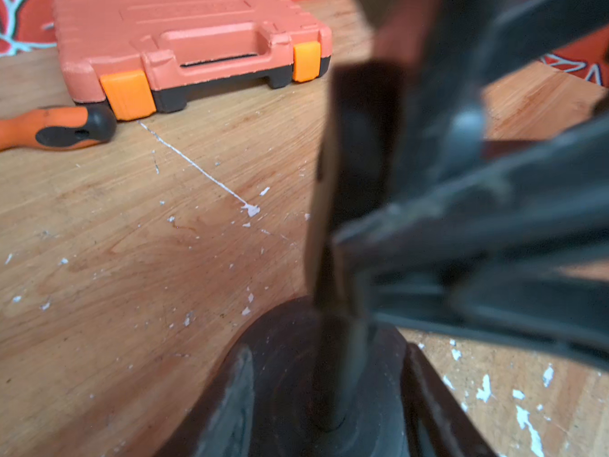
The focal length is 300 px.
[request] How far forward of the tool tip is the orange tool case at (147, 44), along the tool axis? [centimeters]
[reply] 24.7
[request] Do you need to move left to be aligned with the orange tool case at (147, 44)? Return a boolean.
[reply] True
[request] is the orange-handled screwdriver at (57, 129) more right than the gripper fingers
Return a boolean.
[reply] False
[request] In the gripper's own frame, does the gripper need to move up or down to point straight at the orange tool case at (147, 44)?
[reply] up
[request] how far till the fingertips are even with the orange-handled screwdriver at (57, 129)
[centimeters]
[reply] 17.2
